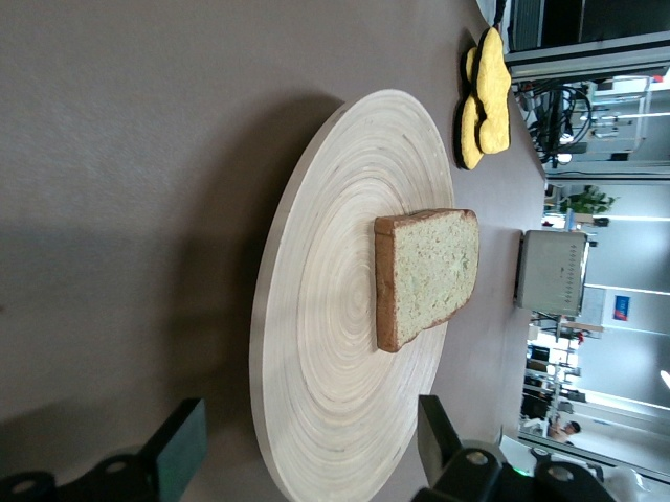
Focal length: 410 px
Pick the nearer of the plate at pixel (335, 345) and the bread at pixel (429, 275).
The nearer one is the plate.
